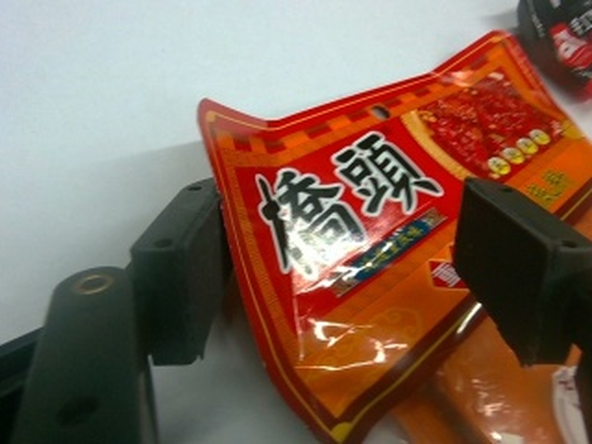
how much farther the point at 568,206 is than the point at 483,259	0.047 metres.
the point at 570,209 / the point at 41,141 distance	0.170 metres.
farther item, the point at 93,160 vs the point at 522,126	The point at 522,126.
the point at 41,141 camera depth	0.116 metres.
the point at 315,91 depth value	0.156 metres.
